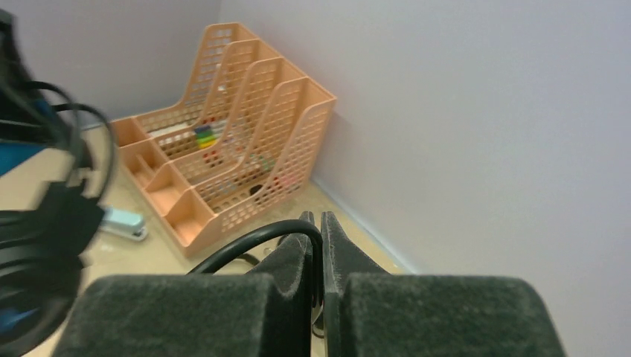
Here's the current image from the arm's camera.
Find the distance between the spot at [507, 188] and the camera. In inches, please.
20.7

How much is the distance from the spot at [361, 56] to the spot at [542, 124] (inches)?
13.0

The spot at [575, 296] is how far from the camera (inches)?
20.4

For the log: distance between the spot at [146, 15] and the spot at [209, 222] (inches)?
20.8

dist the spot at [507, 188] to the spot at [553, 96] (inches)?
6.1

Say which is nearer to the lens: the spot at [209, 222] or the spot at [553, 96].
spot at [553, 96]

What's the camera depth reading for the spot at [361, 56] (inches)?
24.3

Who is nearer to the camera, the spot at [146, 15] or the spot at [542, 124]?
spot at [542, 124]

